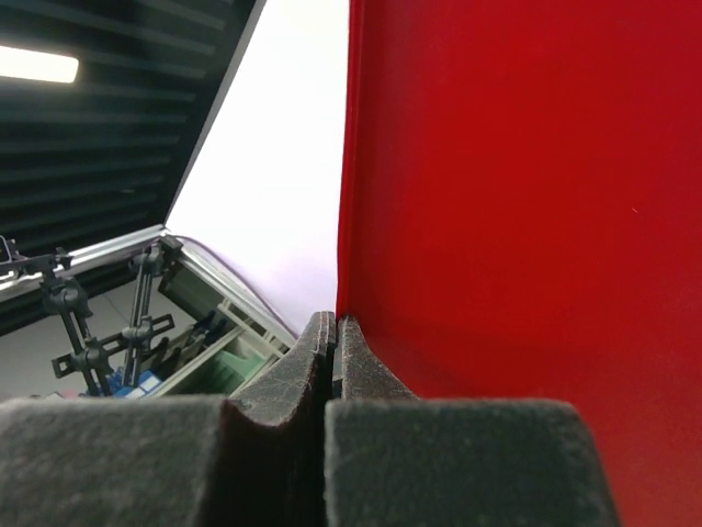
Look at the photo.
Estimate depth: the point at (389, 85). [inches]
About 5.2 in from the camera.
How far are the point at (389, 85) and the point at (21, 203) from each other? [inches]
It's about 137.6 in.
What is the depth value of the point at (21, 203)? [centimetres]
Depth: 281.0 cm.
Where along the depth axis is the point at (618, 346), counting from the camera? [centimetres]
Somewhere near 16.7 cm.
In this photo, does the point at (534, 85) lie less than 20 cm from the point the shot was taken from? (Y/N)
Y
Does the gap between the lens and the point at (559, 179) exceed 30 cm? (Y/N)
N
